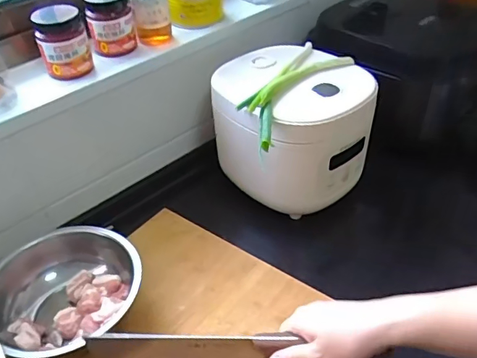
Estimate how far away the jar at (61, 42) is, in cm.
64.9
